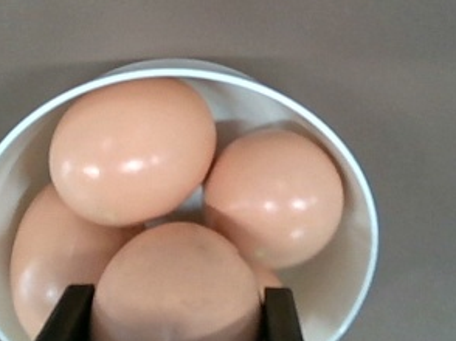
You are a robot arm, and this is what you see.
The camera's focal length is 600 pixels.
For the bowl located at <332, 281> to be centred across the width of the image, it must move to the left.
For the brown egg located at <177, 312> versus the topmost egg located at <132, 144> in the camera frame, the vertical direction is down.
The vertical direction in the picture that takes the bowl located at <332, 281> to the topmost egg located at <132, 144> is up.
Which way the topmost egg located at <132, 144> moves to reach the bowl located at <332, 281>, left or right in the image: right.
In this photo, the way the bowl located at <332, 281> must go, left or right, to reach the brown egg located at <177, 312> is left.
